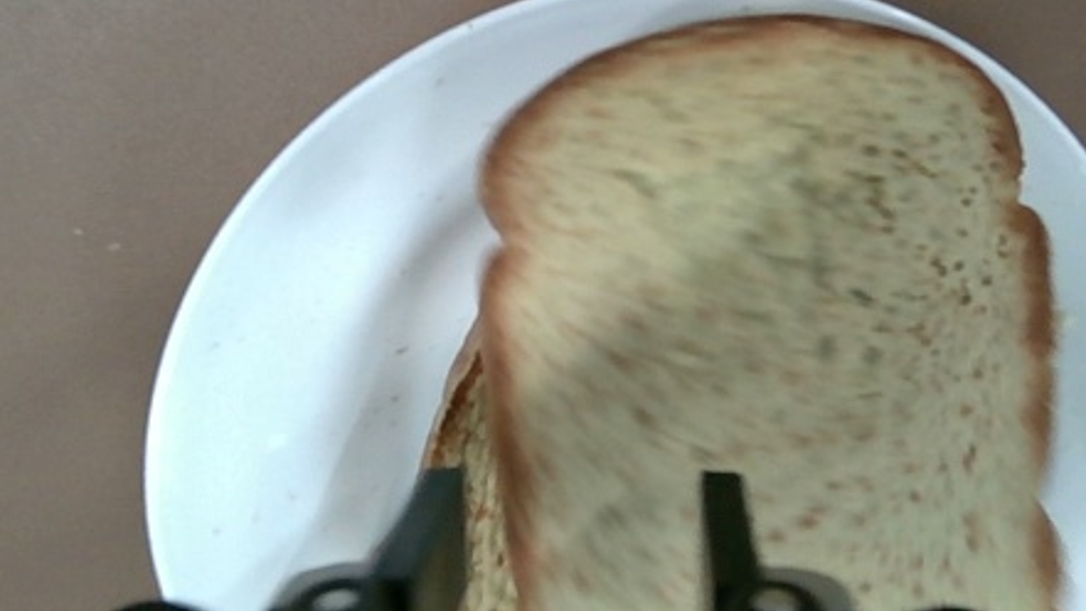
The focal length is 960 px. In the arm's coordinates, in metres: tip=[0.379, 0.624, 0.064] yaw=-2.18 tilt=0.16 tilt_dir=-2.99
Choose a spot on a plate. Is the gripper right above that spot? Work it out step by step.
Plate: at (328, 304)
Spot straight below the gripper: (584, 488)
Gap right in the picture ≈ -0.051 m
Gap up in the picture ≈ 0.026 m
Picture right, in the arm's axes = (cos(yaw), sin(yaw)) = (cos(-2.18), sin(-2.18)) = (-0.572, -0.820)
Picture up, in the arm's axes = (-sin(yaw), cos(yaw)) = (0.820, -0.572)
Move = gap right * picture right + gap up * picture up = -0.051 * (-0.572, -0.820) + 0.026 * (0.820, -0.572) = (0.050, 0.027) m
Target = tip + move = (0.379, 0.624) + (0.050, 0.027) = (0.429, 0.651) m
Distance to move = sqrt(0.050^2 + 0.027^2) = 0.057 m
Lined up (within 0.02 m)? 0.057 >= 0.02, so no
